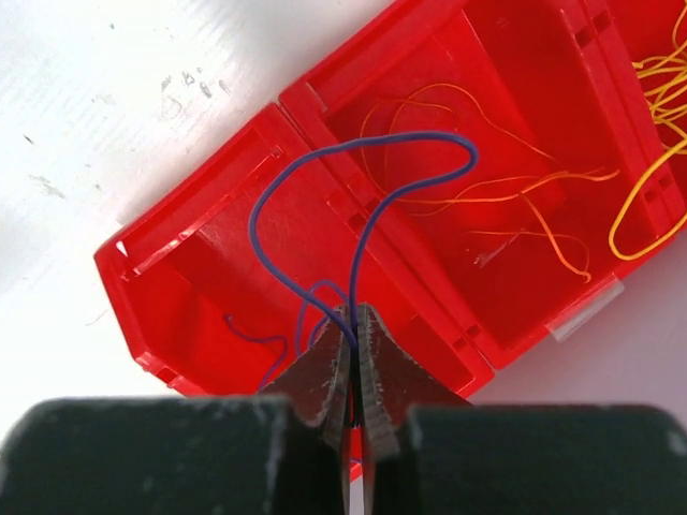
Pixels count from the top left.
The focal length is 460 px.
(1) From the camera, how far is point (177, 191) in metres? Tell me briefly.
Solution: Close to 0.228 m.
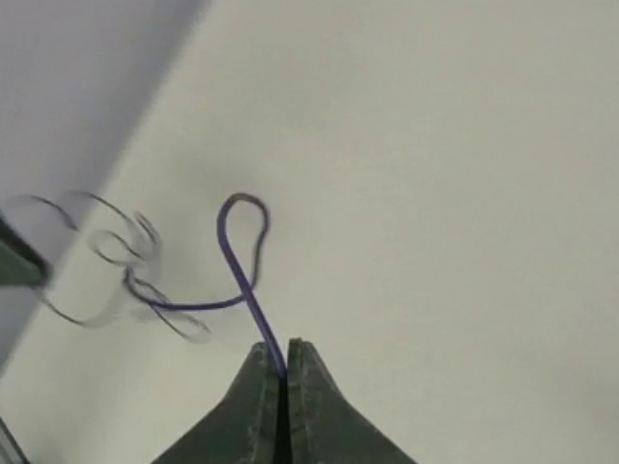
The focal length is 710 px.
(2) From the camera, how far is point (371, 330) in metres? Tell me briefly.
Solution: Close to 0.545 m.
